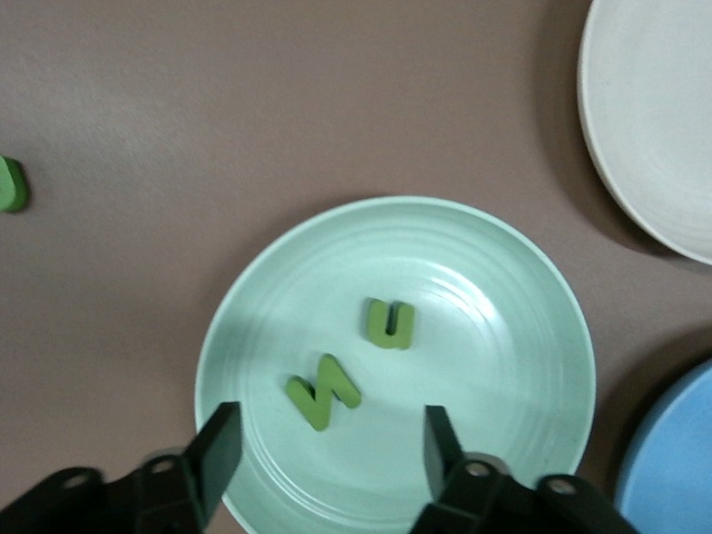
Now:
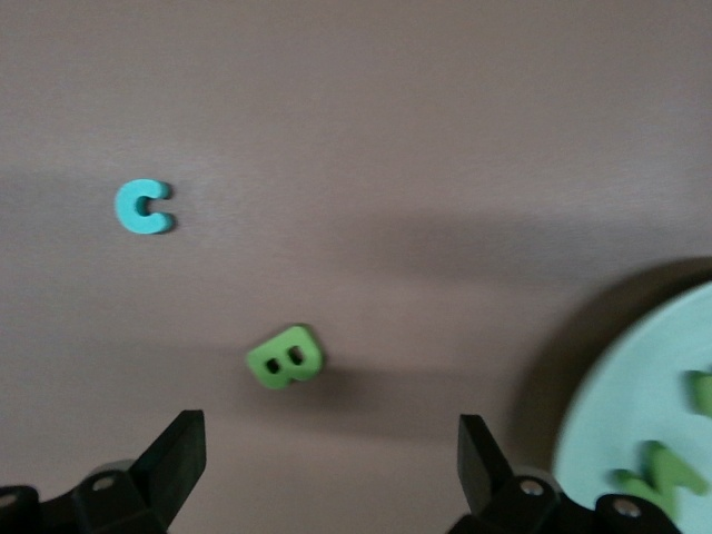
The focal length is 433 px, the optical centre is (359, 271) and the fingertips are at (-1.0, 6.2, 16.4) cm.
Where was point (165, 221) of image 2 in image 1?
out of view
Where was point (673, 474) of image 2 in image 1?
[332, 384]
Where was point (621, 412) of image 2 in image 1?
[301, 319]
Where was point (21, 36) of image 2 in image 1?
out of view
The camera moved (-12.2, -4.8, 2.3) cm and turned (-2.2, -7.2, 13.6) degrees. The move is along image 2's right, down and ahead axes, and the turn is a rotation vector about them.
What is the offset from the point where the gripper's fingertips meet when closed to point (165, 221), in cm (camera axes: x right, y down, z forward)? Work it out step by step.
In image 1: out of view, so can't triangulate
Depth by eye: about 19.3 cm
Right of the camera = (x - centre x) * depth / focal length = (165 - 359) * 19.3 / 433 = -8.6 cm
Down from the camera = (y - centre y) * depth / focal length = (221 - 271) * 19.3 / 433 = -2.2 cm
From the fingertips = (right, down, depth) - fingertips = (-8.6, -2.2, 19.3) - (-1.0, 6.2, 16.4) = (-7.6, -8.4, 2.9) cm
Is that point where the fingertips would close? no
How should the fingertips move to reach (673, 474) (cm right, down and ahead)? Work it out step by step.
In image 1: (332, 384)
Lens distortion: small
Without the rotation = (332, 384) rotated by (2.2, 7.2, -13.6) degrees = (411, 364)
Shift in x = 411 - 673 = -262 px
Pixels from centre = 411 - 359 = 52 px
Depth = (focal length * move right - pixels from centre * move ahead) / shift = (433 * (-12.2) - 52 * 2.3) / (-262) = (-5282.6 - 119.6) / (-262) = -5402.2 / (-262) = 20.6 cm
Right of the camera: about 15.1 cm
Down from the camera: about 9.8 cm
From the fingertips = (right, down, depth) - fingertips = (15.1, 9.8, 20.6) - (-1.0, 6.2, 16.4) = (16.1, 3.6, 4.2) cm
Is that point where the fingertips would close? no
